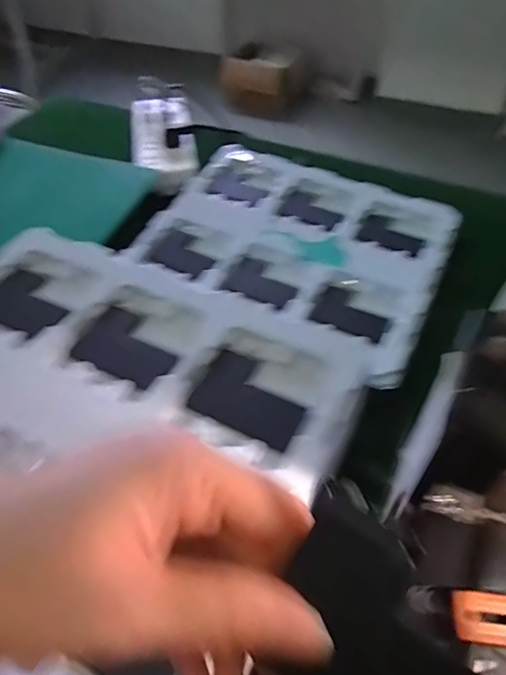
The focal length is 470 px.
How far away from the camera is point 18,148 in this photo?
65.9 centimetres

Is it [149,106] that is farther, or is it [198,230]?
[149,106]

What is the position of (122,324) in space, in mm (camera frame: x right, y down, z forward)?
(-100, -10, 357)

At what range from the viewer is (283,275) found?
506 millimetres

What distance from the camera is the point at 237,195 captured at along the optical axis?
1.953 feet

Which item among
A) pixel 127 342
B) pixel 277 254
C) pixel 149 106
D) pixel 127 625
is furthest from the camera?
pixel 149 106

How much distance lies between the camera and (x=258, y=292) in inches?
18.73

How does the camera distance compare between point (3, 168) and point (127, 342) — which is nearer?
point (127, 342)

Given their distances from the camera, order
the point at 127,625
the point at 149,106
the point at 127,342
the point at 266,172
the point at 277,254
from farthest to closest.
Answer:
the point at 149,106 > the point at 266,172 > the point at 277,254 > the point at 127,342 > the point at 127,625

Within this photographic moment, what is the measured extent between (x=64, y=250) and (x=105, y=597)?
34.5 centimetres

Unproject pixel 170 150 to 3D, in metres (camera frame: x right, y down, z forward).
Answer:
(-0.113, -0.255, 0.635)

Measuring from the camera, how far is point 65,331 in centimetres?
34.6

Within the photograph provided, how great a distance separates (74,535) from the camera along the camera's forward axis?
0.12m

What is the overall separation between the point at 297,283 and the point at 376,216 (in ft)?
0.50

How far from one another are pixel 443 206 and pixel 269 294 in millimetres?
259

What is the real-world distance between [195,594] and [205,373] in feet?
0.66

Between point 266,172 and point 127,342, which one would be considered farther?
point 266,172

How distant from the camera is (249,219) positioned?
56.2 cm

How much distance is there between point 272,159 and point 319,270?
21.9 centimetres

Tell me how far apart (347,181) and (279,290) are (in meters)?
0.22

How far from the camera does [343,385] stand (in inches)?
12.12

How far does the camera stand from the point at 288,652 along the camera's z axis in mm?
128

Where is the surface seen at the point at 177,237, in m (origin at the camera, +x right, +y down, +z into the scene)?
(-0.089, -0.118, 0.553)
